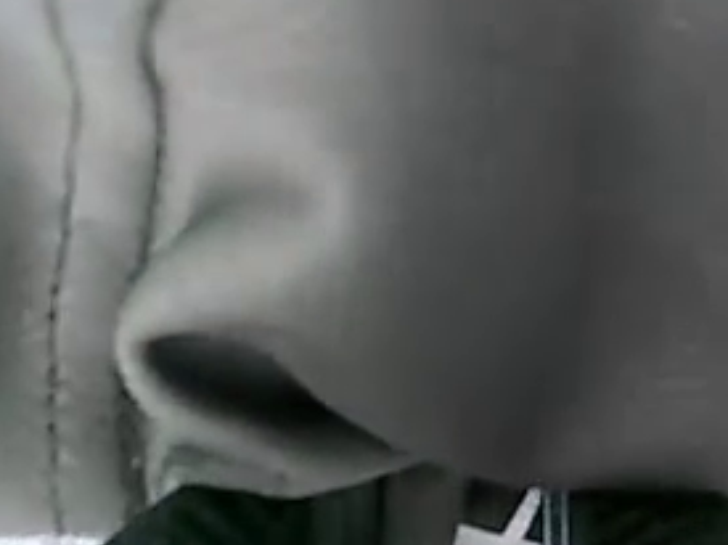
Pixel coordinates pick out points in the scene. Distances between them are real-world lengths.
A straight line from the spot at pixel (112,289) to the spot at pixel (694,279) would be 0.05 m long.
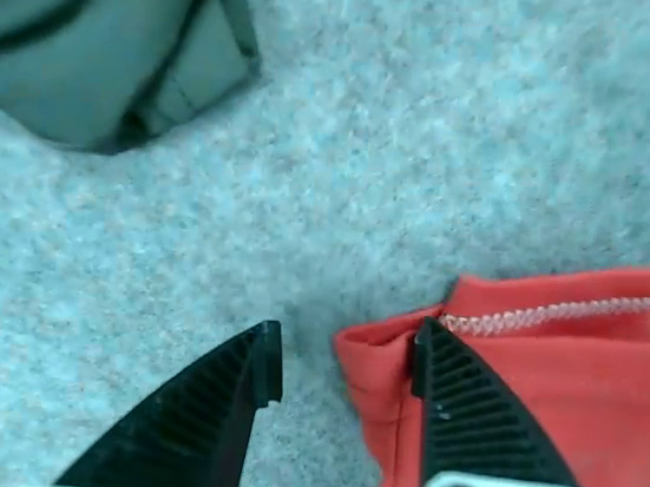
A straight line from the spot at pixel (86,435) to the spot at pixel (629,251) would be 0.14 m long.
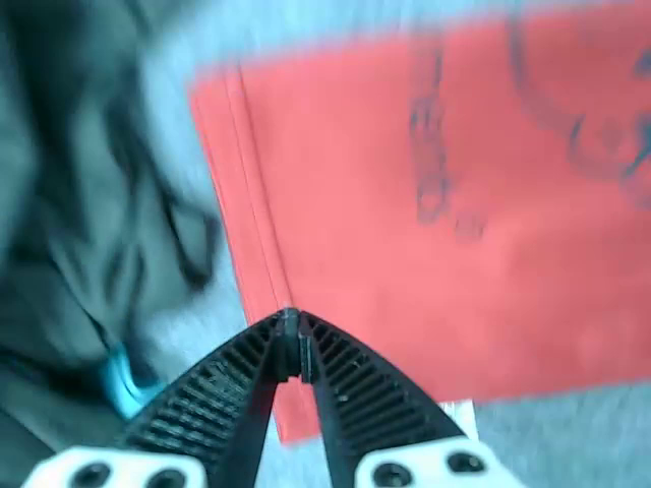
A straight line from the spot at pixel (217,410) to the spot at pixel (547,345) would be 0.16 m long.
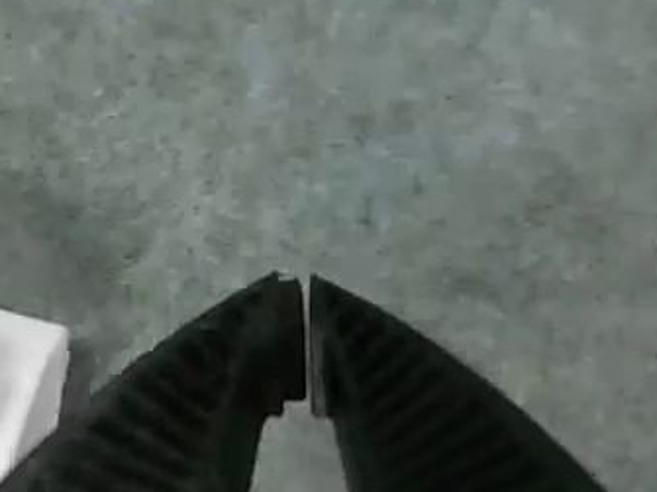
A straight line from the spot at pixel (61,483) to the spot at pixel (503,2) would be 0.13 m long.
